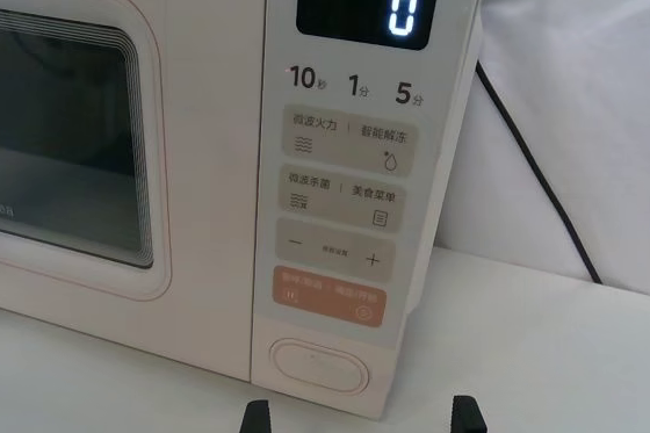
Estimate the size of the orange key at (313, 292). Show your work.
Actual size ≈ 5.9 cm
Endpoints: (273, 282), (385, 310)
Size in pixels = √((385 − 273)² + (310 − 282)²) = 115 px
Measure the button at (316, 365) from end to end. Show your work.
Actual size ≈ 5.7 cm
Endpoints: (270, 352), (367, 379)
Size in pixels = √((367 − 270)² + (379 − 352)²) = 101 px
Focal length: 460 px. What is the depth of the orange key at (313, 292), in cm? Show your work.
Distance = focal length × actual size ÷ size in pixels = 460 × 5.9 ÷ 115 = 23.6 cm
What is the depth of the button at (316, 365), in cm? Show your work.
Distance = focal length × actual size ÷ size in pixels = 460 × 5.7 ÷ 101 = 26.0 cm
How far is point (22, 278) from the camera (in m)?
0.294
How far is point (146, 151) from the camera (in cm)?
22.9
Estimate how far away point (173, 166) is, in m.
0.226
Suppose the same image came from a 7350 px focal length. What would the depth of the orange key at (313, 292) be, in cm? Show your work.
Distance = focal length × actual size ÷ size in pixels = 7350 × 5.9 ÷ 115 = 377.1 cm
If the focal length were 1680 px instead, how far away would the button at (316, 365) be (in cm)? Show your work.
Distance = focal length × actual size ÷ size in pixels = 1680 × 5.7 ÷ 101 = 94.8 cm
